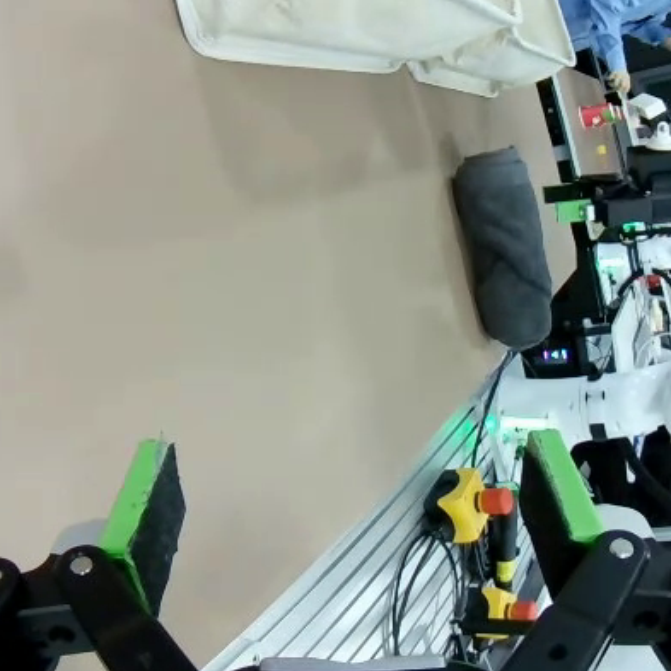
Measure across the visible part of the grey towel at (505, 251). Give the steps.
Real size ≈ 21.2 cm
Edges: (485, 152), (525, 349)
Size in the image = √((525 − 485)² + (349 − 152)²) = 201 px
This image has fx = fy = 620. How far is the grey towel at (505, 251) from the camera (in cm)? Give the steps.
Depth = focal length × real size / size in the image = 620 × 21.2 / 201 = 65.4 cm
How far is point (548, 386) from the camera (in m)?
1.00
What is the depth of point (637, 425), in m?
0.91
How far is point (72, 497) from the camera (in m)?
0.24
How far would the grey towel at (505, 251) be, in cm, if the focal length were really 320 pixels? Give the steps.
Depth = focal length × real size / size in the image = 320 × 21.2 / 201 = 33.8 cm
